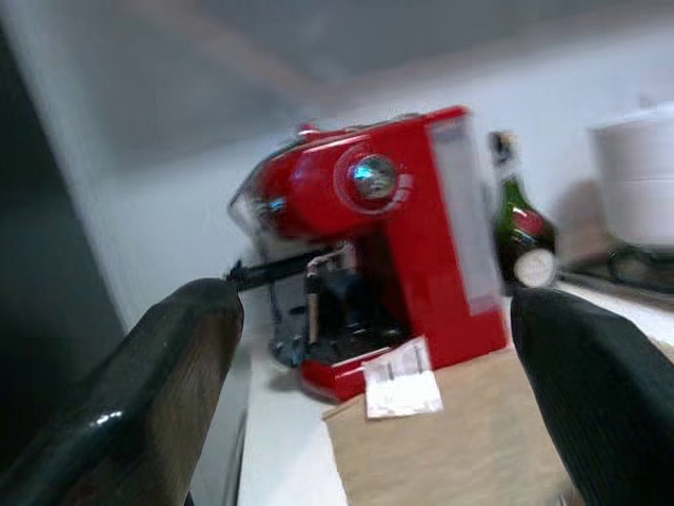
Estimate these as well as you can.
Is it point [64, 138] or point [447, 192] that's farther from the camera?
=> point [64, 138]
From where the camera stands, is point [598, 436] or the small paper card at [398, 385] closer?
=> point [598, 436]
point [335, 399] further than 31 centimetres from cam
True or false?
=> true
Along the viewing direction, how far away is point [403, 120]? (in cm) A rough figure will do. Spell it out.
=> forty-three centimetres
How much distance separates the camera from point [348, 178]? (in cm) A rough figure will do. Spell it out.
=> forty-two centimetres
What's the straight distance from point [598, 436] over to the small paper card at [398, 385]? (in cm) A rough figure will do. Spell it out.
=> thirty-eight centimetres
